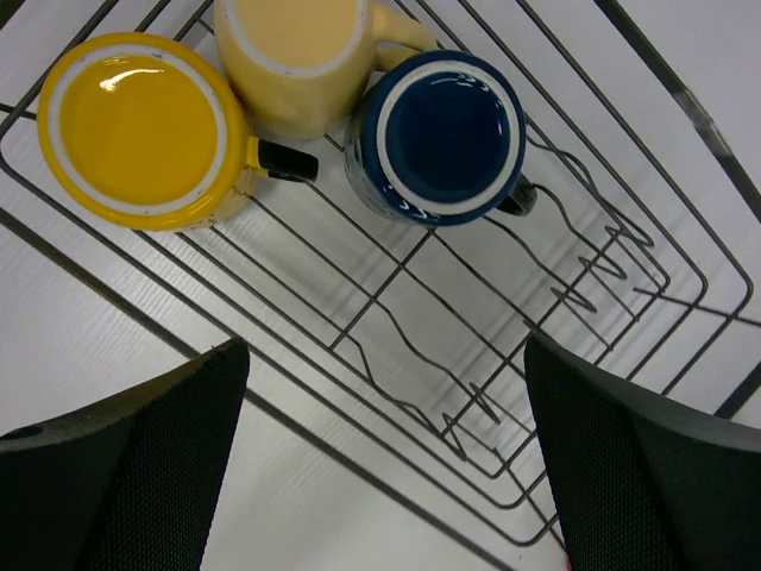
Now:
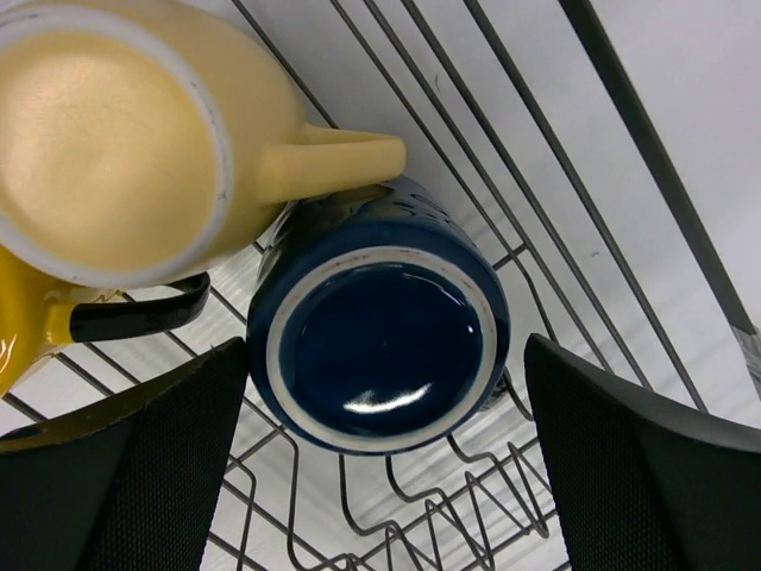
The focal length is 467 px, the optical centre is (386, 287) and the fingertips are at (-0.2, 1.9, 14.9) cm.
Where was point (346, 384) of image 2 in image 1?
[422, 171]
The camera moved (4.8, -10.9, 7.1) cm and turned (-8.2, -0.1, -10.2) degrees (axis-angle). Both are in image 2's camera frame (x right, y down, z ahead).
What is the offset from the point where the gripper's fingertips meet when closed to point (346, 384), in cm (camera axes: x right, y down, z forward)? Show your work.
Same point in image 1: (422, 171)
Lens distortion: small
With the camera's turn undone = (422, 171) rotated by (8.2, 0.1, 10.2) degrees = (452, 106)
Shift in y = 106 - 384 = -278 px
Pixels from centre = 106 - 287 = -181 px
Depth = (focal length × move down - pixels from centre × move ahead) / shift = (467 × (-10.9) - (-181) × 7.1) / (-278) = (-5090.3 - (-1285.1)) / (-278) = -3805.2 / (-278) = 13.7 cm
Right of the camera = (x - centre x) × depth / focal length = (346 - 386) × 13.7 / 467 = -1.2 cm
Down from the camera = (y - centre y) × depth / focal length = (384 - 287) × 13.7 / 467 = 2.8 cm
Offset = (right, down, depth) - fingertips = (-1.2, 2.8, 13.7) - (-0.2, 1.9, 14.9) = (-1.0, 0.9, -1.2) cm
Would closing now pinch that exact spot? yes
